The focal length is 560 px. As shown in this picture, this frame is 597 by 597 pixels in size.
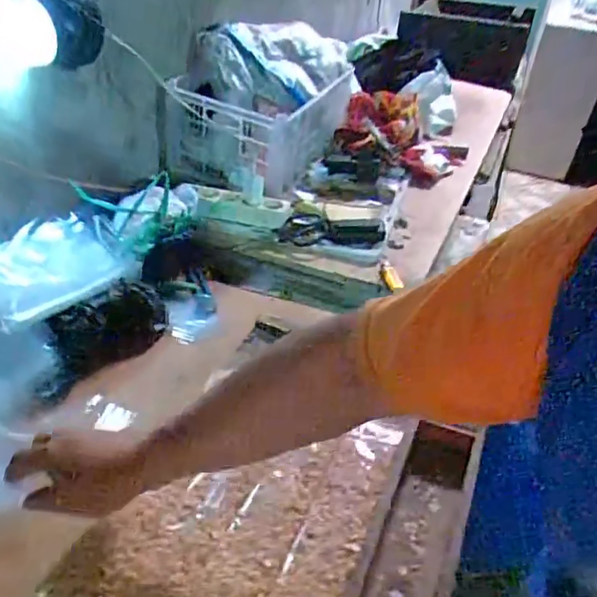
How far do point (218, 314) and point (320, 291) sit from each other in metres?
0.190

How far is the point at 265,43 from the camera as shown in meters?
1.185

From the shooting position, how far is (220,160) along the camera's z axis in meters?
1.250

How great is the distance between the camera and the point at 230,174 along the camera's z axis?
126.8cm

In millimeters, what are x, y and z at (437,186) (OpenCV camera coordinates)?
(329, -266, 1317)

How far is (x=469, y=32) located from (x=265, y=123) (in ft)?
3.587

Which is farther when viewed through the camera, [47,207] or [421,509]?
[47,207]

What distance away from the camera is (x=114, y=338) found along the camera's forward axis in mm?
824

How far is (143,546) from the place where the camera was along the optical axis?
0.530 m

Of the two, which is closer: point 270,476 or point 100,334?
point 270,476

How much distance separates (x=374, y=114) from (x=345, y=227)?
44.2 centimetres

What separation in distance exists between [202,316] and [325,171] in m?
0.506

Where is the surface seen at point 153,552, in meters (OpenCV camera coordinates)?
(-0.137, 0.240, 0.526)

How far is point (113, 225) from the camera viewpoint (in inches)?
37.32

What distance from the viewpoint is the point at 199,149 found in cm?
122.0

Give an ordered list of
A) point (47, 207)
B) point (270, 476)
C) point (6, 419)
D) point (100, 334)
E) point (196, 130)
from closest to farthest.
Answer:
point (270, 476) → point (6, 419) → point (100, 334) → point (47, 207) → point (196, 130)

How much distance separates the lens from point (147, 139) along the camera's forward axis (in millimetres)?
1159

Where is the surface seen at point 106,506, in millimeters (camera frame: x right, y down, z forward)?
(-176, 190, 509)

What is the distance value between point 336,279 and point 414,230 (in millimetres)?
238

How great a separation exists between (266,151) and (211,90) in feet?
0.569

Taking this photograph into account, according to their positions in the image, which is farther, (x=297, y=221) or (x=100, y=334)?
(x=297, y=221)

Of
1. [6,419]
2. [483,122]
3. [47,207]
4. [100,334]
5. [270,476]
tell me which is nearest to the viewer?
[270,476]

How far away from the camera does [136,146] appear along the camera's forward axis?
3.836ft
